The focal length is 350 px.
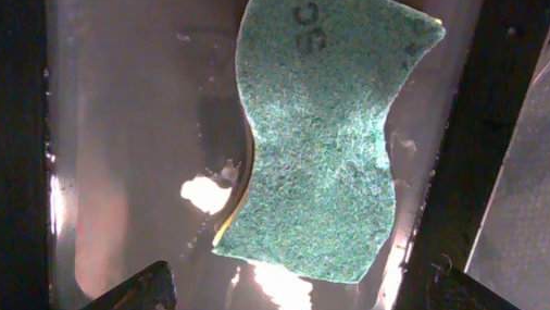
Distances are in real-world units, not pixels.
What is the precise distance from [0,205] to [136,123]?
0.057 m

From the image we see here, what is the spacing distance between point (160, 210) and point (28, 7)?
94 millimetres

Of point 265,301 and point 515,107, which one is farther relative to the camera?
point 265,301

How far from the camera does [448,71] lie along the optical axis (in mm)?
152

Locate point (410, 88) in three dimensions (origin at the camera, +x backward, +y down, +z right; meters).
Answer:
(-0.154, -0.030, 0.061)

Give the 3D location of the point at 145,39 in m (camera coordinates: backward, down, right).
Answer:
(-0.147, -0.047, -0.052)

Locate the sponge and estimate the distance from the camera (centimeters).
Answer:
[316,124], 13.8 centimeters

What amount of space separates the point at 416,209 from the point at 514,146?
57 mm

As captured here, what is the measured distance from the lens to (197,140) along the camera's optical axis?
16.0 centimetres

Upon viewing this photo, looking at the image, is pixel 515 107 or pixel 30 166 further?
pixel 30 166

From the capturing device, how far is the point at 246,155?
16.2 centimetres

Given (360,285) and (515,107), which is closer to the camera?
(515,107)

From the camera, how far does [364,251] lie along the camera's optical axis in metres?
0.153

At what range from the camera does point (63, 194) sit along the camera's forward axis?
16.4 centimetres

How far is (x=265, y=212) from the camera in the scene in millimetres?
146

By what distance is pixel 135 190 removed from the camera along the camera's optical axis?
6.52 inches

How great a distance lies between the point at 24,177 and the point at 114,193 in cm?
3.4

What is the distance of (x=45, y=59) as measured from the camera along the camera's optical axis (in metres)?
0.147
